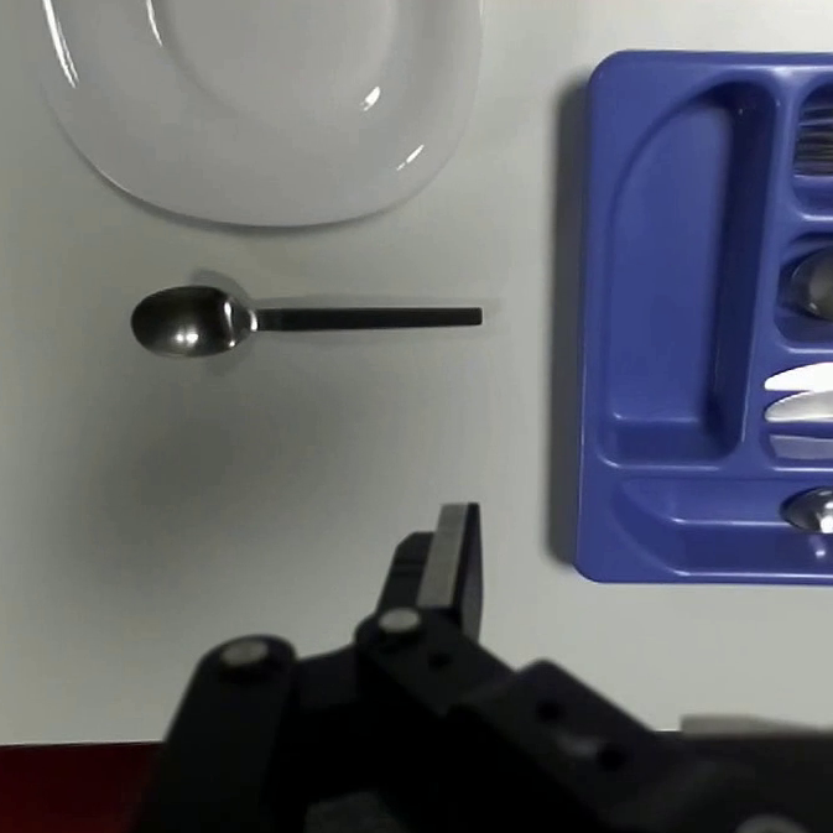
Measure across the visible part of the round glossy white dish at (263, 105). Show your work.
Physical span: about 20.9 cm
Opposite edges: (52, 108), (470, 108)
Apparent span = 470 - 52 = 418 px
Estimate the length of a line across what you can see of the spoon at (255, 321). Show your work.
Physical span: about 18.8 cm
Opposite edges: (130, 321), (480, 321)
Apparent span = 480 - 130 = 350 px
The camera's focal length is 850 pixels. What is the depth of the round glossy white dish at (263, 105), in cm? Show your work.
Distance = focal length * physical span / apparent span = 850 * 20.9 / 418 = 42.5 cm
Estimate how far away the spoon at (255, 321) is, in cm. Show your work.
Distance = focal length * physical span / apparent span = 850 * 18.8 / 350 = 45.7 cm
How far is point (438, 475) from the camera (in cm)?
51.3
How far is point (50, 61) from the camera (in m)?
0.415
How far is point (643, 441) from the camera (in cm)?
48.2
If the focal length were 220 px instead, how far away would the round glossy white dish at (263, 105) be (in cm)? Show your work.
Distance = focal length * physical span / apparent span = 220 * 20.9 / 418 = 11.0 cm
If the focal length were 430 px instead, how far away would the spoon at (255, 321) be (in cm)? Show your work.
Distance = focal length * physical span / apparent span = 430 * 18.8 / 350 = 23.1 cm
